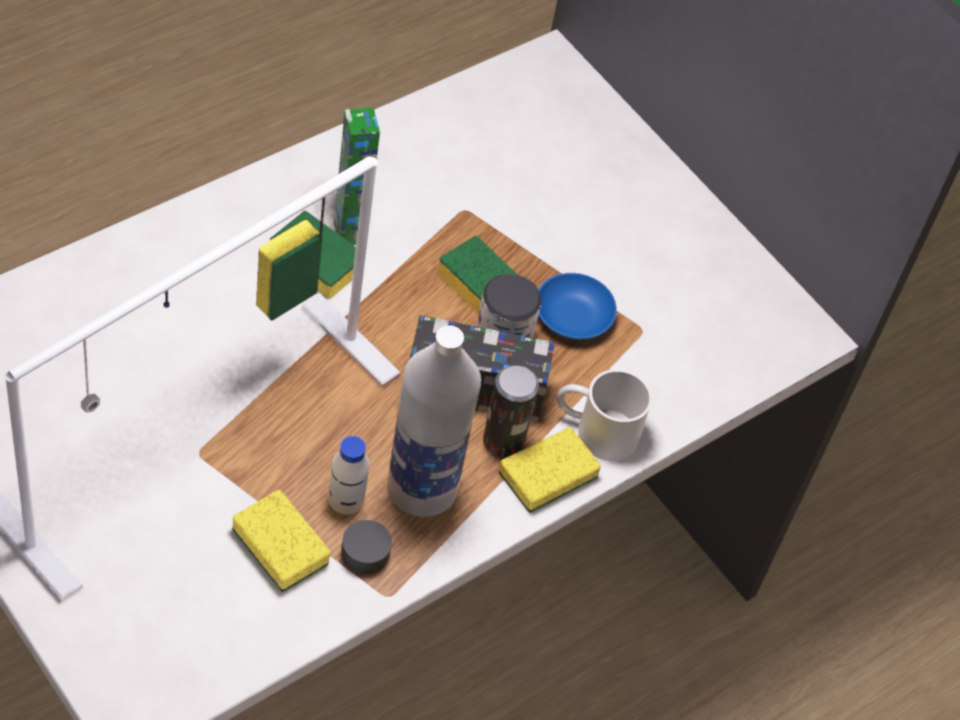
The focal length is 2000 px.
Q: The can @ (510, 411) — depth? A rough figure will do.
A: 2.4 m
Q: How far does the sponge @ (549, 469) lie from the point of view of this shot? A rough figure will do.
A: 2.5 m
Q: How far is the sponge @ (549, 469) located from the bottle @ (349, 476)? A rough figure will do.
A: 0.3 m
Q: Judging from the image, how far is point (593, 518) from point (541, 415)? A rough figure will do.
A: 0.8 m
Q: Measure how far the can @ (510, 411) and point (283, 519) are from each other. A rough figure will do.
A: 0.3 m
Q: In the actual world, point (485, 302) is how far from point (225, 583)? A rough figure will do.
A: 0.5 m
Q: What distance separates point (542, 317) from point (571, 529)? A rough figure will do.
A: 0.7 m
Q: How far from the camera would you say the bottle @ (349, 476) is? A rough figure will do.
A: 2.4 m
